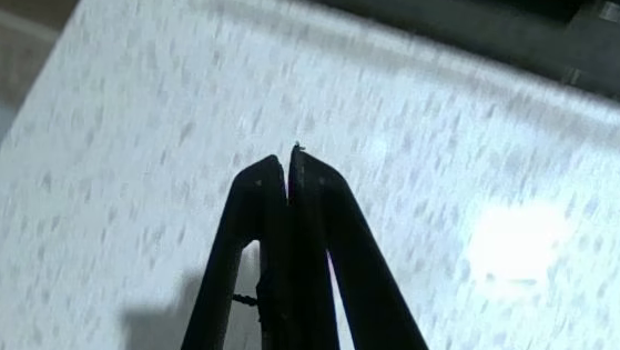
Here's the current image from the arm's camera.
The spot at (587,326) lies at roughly 0.25 meters from the camera.
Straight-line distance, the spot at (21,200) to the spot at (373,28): 0.15 meters.
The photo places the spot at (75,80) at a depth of 0.29 meters.
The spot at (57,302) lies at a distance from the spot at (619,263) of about 0.20 meters.
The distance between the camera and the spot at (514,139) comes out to 0.27 meters.
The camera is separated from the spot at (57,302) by 0.26 meters.
